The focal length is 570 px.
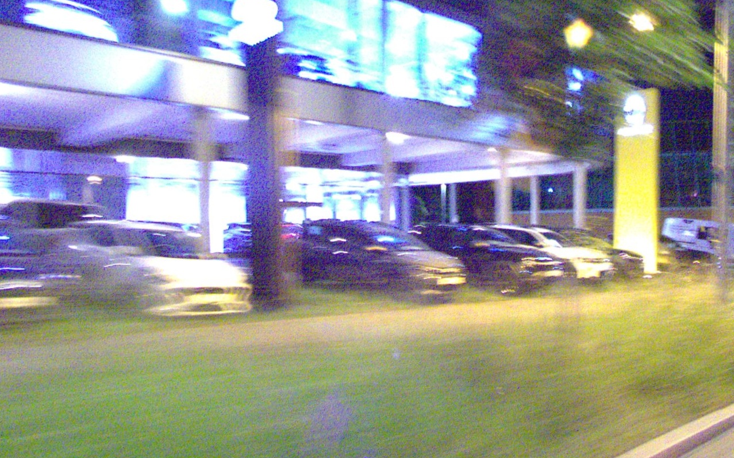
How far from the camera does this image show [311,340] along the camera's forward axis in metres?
7.59

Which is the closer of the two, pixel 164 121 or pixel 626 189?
pixel 164 121

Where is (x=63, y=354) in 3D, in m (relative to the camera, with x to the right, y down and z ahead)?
(-3.35, 1.34, 6.34)

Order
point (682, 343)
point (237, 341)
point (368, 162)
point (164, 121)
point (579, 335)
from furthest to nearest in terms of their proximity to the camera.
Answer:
point (368, 162) → point (164, 121) → point (237, 341) → point (579, 335) → point (682, 343)

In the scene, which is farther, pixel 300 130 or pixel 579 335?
pixel 300 130

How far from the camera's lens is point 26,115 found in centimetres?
1713

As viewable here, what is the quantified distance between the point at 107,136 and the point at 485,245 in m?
12.2

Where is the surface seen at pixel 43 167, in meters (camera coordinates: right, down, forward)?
(-12.57, -2.31, 22.59)

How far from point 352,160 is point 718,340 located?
850 inches

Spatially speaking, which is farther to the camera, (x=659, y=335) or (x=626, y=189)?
(x=626, y=189)

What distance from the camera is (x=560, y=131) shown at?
5500 millimetres

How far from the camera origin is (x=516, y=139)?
614cm

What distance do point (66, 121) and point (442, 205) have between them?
36074 mm

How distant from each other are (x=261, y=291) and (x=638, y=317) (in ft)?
22.4

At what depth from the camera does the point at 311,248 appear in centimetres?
1372

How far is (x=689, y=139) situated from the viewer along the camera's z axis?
46680 mm

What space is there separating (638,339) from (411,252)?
251 inches

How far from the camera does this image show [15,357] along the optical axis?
612 cm

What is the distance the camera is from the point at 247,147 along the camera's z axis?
11.6 m

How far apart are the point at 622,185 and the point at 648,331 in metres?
15.9

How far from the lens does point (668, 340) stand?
6.22m

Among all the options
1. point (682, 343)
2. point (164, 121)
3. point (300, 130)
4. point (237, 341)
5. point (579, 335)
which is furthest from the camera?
point (300, 130)

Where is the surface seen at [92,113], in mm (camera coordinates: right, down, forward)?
(-8113, -3273, 17196)
